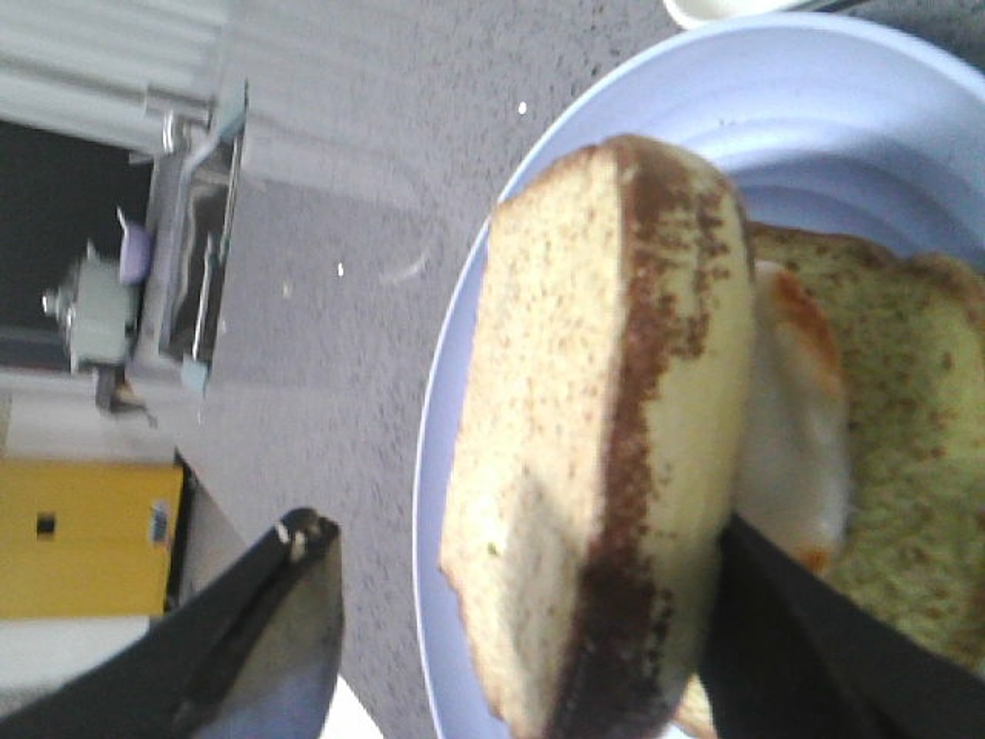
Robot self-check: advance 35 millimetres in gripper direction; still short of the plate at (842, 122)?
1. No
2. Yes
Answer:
2
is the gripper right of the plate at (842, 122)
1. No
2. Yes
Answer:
1
